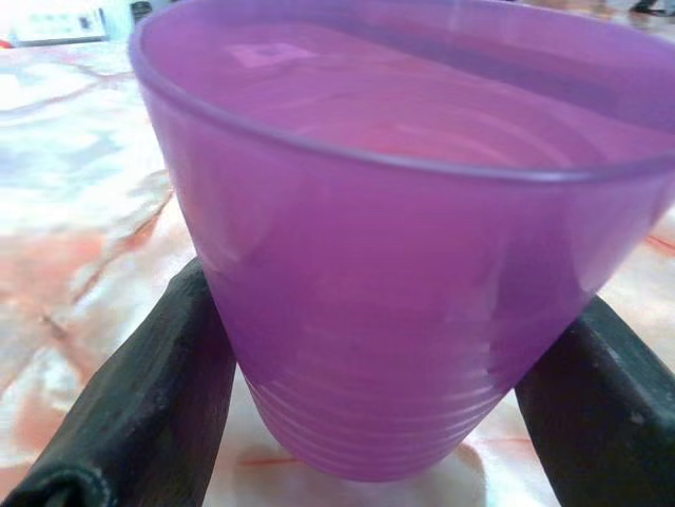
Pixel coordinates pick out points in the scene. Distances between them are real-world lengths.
How much distance lies between the spot at column 91, row 351 and the spot at column 17, row 207, point to point?
12.3 cm
Which has the larger distance to the camera, the spot at column 38, row 381 or the spot at column 17, row 207?
the spot at column 17, row 207
Check whether the distance from the camera to the spot at column 91, row 351 exceeds 30 cm.
no
How far back from the lens is the spot at column 135, row 106?
34.3 cm
Range to the spot at column 105, row 95?
36.5 cm
Which lies at a shorter distance from the camera: the spot at column 168, row 365 or the spot at column 490, row 452?
the spot at column 168, row 365
